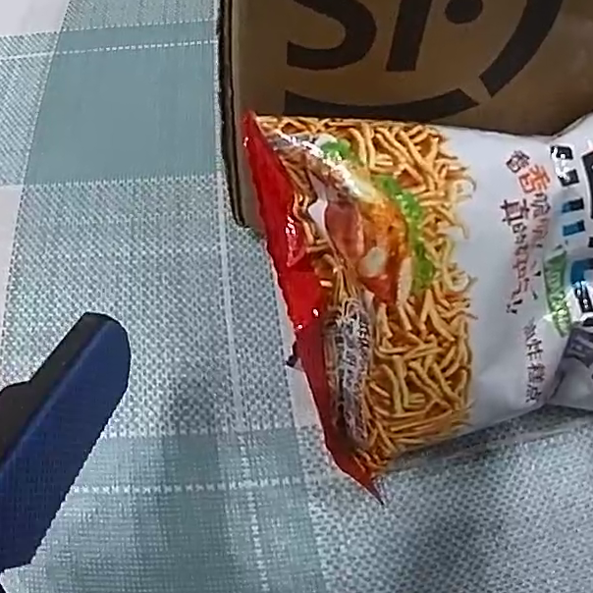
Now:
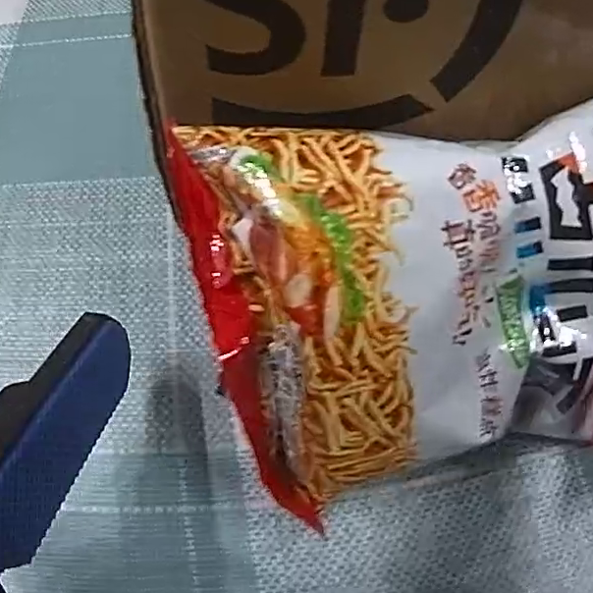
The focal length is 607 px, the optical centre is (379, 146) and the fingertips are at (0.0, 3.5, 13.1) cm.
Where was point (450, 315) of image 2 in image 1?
[505, 285]
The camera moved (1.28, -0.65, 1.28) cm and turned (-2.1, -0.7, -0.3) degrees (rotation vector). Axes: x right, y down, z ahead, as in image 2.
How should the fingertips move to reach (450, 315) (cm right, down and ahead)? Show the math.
Match in image 1: (505, 285)
Lens distortion: small
Without the rotation = (505, 285) rotated by (2.1, 0.7, 0.3) degrees = (511, 263)
Disparity in x = 511 − 450 = 61 px
Pixels from centre = 511 − 379 = 132 px
Depth = (focal length × move right − pixels from centre × move ahead) / disparity = (607 × 1.28 − 132 × 1.28) / 61 = (776.96 − 168.96) / 61 = 608 / 61 = 10.0 cm
Right of the camera = (x − centre x) × depth / focal length = (450 − 379) × 10.0 / 607 = 1.2 cm
Down from the camera = (y − centre y) × depth / focal length = (315 − 146) × 10.0 / 607 = 2.8 cm
Offset = (right, down, depth) − fingertips = (1.2, 2.8, 10.0) − (0.0, 3.5, 13.1) = (1.2, -0.7, -3.1) cm
Is that point where the fingertips would close? maybe
